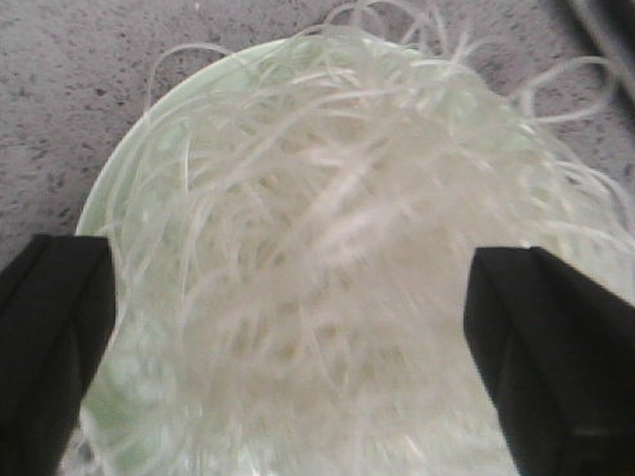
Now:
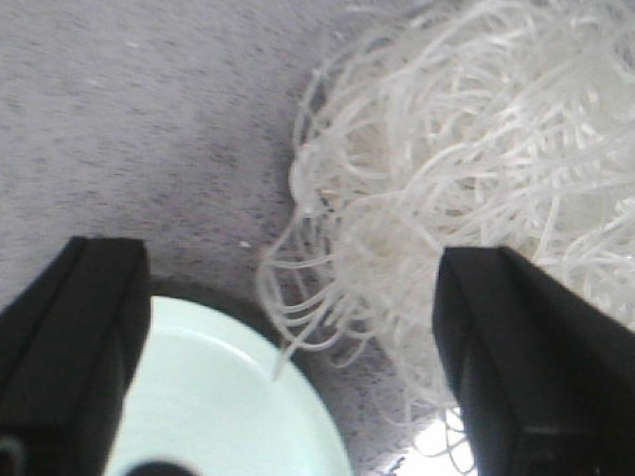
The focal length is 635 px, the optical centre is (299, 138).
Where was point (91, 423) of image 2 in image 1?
on the gripper
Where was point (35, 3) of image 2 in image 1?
out of view
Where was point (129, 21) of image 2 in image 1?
out of view
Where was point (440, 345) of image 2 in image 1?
on the gripper
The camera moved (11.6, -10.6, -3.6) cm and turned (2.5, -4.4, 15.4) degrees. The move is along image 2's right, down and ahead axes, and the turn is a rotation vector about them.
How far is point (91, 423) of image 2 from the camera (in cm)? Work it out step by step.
In image 1: it moves with the camera, so can't triangulate
Estimated depth ≈ 7.8 cm
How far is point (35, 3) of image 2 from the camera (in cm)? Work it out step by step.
In image 1: out of view, so can't triangulate
Estimated depth ≈ 34.3 cm
